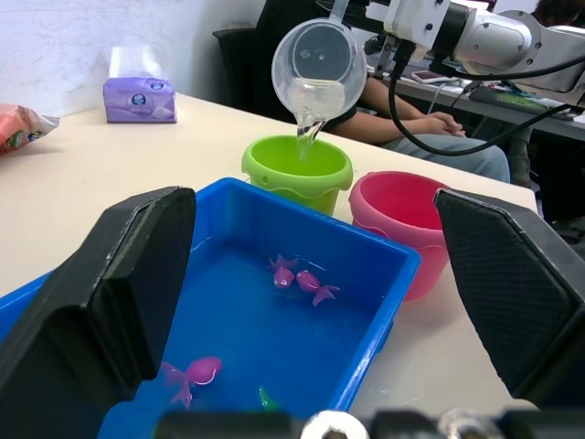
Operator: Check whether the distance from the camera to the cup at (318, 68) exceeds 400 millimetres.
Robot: No
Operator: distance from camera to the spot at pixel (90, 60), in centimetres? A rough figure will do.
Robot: 69 centimetres
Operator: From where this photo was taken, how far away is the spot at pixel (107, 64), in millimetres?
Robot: 709 millimetres
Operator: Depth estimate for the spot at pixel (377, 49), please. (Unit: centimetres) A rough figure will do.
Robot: 36 centimetres
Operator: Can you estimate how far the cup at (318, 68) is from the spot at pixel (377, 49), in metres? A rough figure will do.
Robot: 0.07 metres
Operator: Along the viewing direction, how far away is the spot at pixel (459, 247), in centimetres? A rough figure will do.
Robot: 9 centimetres
